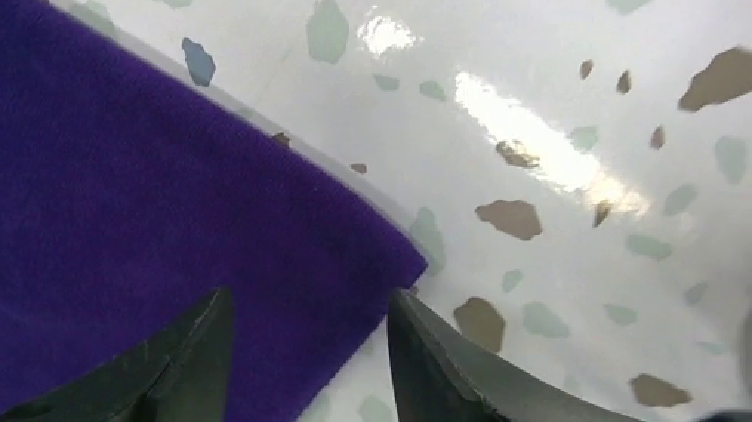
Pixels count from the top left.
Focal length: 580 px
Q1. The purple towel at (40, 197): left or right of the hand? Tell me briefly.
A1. Measured against the claw, the purple towel lies left.

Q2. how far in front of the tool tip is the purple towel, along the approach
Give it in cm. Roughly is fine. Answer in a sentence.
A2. The forward offset of the purple towel from the gripper's fingertips along the gripper's pointing direction is 6 centimetres.

